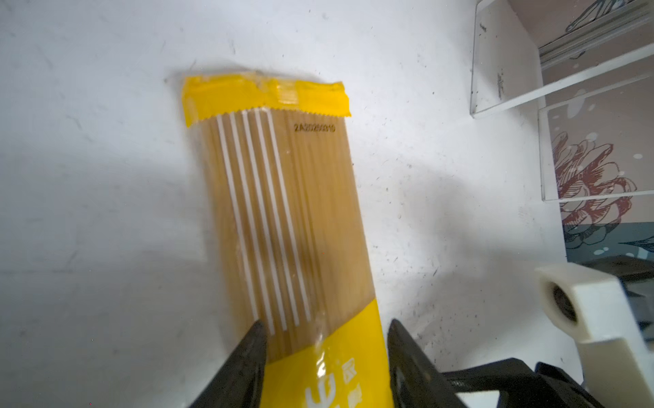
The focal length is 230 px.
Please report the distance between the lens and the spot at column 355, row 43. Around 190 millimetres.
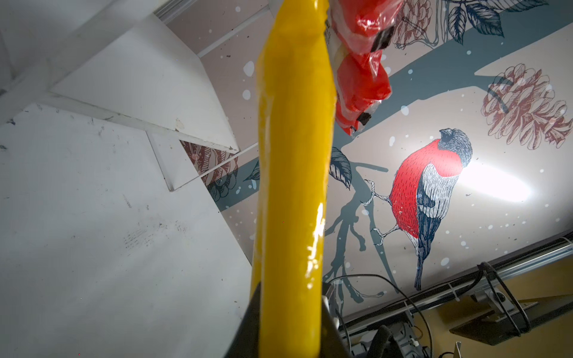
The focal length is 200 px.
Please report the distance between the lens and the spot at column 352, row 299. Around 656 millimetres.
